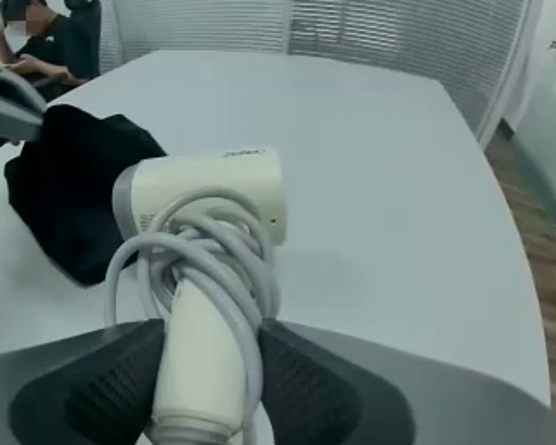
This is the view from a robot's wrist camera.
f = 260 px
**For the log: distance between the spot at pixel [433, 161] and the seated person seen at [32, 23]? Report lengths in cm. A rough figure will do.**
Somewhere around 170 centimetres.

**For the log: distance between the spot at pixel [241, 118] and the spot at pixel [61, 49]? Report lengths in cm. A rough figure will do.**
Somewhere around 115 centimetres.

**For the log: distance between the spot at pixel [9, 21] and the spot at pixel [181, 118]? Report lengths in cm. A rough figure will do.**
Somewhere around 139 centimetres.

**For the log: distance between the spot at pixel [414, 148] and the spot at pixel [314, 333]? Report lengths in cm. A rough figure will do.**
Somewhere around 42 centimetres.

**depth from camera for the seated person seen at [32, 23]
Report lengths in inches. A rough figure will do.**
The seated person seen at [32, 23] sits about 28 inches away.

